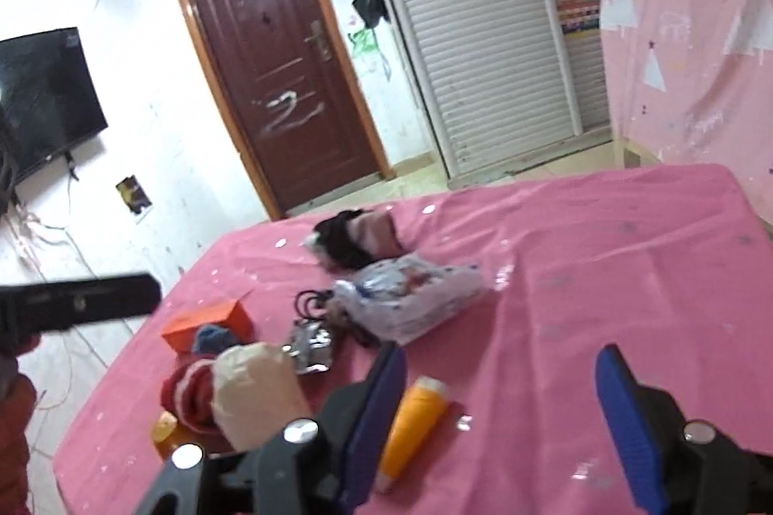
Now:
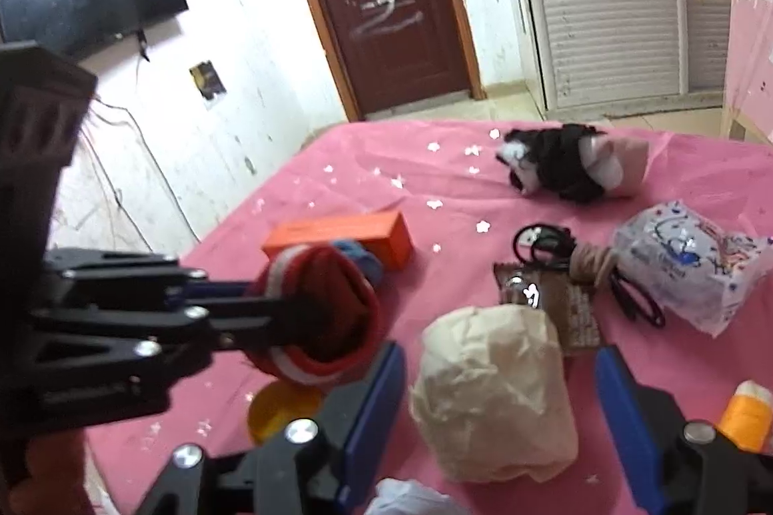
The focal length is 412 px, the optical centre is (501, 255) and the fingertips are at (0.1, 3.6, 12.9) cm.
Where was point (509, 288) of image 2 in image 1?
[293, 337]
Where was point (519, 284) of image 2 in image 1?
[301, 335]
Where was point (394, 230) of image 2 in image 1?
[232, 313]
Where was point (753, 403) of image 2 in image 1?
[420, 390]
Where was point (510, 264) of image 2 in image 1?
[300, 322]
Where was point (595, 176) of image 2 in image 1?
[362, 246]
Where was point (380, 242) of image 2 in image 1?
[227, 322]
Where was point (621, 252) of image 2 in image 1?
[340, 299]
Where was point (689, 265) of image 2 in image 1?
[371, 299]
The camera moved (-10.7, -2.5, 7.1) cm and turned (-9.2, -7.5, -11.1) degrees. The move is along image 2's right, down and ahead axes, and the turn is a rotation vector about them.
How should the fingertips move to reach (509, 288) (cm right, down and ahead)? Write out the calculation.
Match in image 1: (293, 337)
Lens distortion: too large to triangulate
Depth ~ 17.9 cm
Right of the camera = (x - centre x) * depth / focal length = (509 - 501) * 17.9 / 412 = 0.3 cm
Down from the camera = (y - centre y) * depth / focal length = (288 - 255) * 17.9 / 412 = 1.4 cm
Offset = (right, down, depth) - fingertips = (0.3, 1.4, 17.9) - (0.1, 3.6, 12.9) = (0.2, -2.2, 5.0) cm
Between the fingers? no
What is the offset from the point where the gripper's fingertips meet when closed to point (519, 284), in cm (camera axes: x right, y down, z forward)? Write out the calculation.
Match in image 1: (301, 335)
Lens distortion: too large to triangulate
Depth ~ 17.9 cm
Right of the camera = (x - centre x) * depth / focal length = (519 - 501) * 17.9 / 412 = 0.8 cm
Down from the camera = (y - centre y) * depth / focal length = (284 - 255) * 17.9 / 412 = 1.3 cm
Offset = (right, down, depth) - fingertips = (0.8, 1.3, 17.9) - (0.1, 3.6, 12.9) = (0.7, -2.3, 5.0) cm
Between the fingers? no
